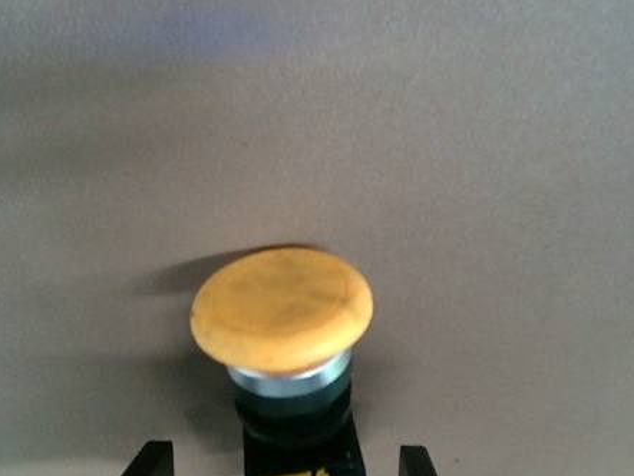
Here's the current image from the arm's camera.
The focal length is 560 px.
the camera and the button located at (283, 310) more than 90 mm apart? Yes
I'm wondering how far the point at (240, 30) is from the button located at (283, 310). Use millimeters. The distance is about 54 mm.
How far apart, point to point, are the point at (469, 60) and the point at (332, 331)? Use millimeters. About 62 mm, straight-line.
